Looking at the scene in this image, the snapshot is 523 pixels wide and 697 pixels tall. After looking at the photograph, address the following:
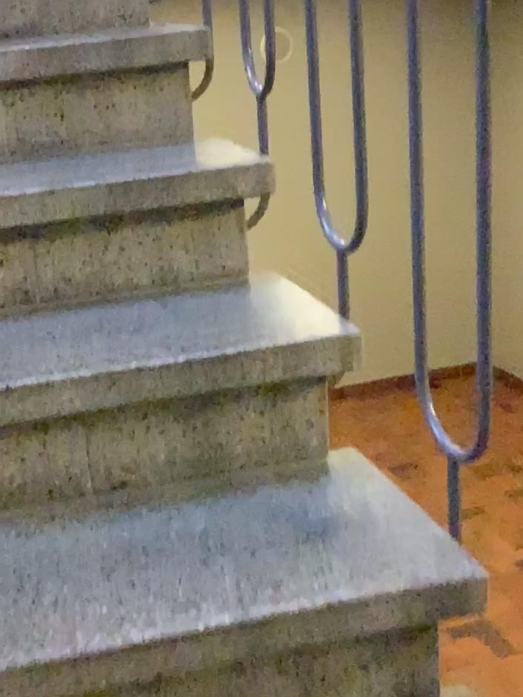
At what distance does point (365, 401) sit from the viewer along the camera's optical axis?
60.7 inches

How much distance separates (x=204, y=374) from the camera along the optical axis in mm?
1364

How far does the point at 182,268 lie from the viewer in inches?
65.4

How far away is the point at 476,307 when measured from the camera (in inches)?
49.7

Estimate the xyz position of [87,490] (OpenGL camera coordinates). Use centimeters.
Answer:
(-21, -17, -140)

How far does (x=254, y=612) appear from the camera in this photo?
3.75ft

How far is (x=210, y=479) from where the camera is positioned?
4.71 ft

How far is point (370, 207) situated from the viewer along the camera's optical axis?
4.63 ft

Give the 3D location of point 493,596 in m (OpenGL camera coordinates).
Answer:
(0.24, -0.26, -1.26)

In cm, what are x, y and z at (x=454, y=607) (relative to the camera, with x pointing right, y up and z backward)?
(19, -26, -120)

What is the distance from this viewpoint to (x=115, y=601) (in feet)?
3.80

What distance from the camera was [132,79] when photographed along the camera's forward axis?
6.09 ft
